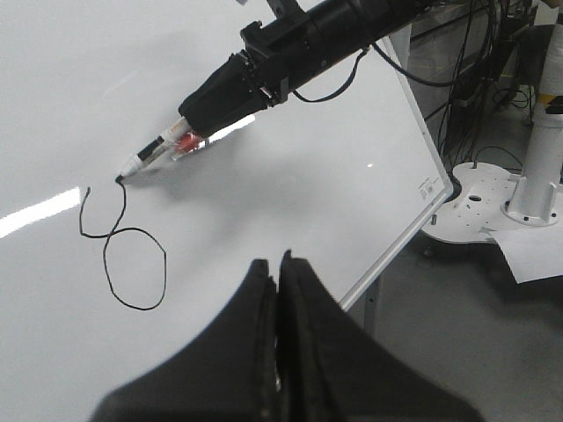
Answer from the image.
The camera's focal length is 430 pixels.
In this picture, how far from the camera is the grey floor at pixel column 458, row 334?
From the lens, the grey floor at pixel column 458, row 334 is about 1469 millimetres away.
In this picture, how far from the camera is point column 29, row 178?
From the lens, point column 29, row 178 is about 360 millimetres away.
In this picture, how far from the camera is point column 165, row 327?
From the lens, point column 165, row 327 is about 417 millimetres away.
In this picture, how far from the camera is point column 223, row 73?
From the lens, point column 223, row 73 is about 378 millimetres away.
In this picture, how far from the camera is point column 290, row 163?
From the lens, point column 290, row 163 is about 535 millimetres away.
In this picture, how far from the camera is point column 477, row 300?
From the lens, point column 477, row 300 is about 1610 millimetres away.
